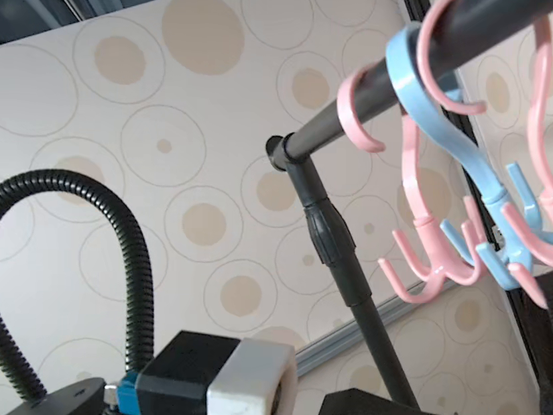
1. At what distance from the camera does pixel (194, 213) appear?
72 centimeters from the camera.
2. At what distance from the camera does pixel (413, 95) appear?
16 centimeters from the camera.
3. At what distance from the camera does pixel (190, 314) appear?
72 centimeters from the camera.
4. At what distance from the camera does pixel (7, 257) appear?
70 centimeters from the camera.
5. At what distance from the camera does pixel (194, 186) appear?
72 centimeters from the camera.
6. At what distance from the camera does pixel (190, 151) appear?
72 centimeters from the camera.
